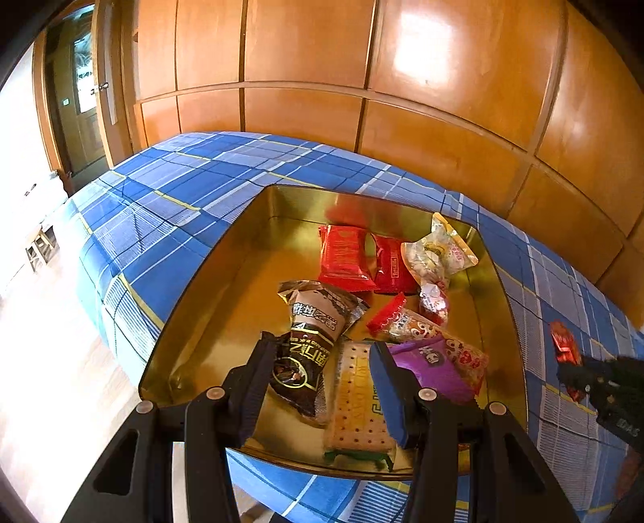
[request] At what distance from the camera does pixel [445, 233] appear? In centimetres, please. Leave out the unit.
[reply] 25.9
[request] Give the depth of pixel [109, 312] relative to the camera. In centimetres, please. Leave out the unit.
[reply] 21.4
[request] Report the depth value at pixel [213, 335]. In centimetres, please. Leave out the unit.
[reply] 20.0
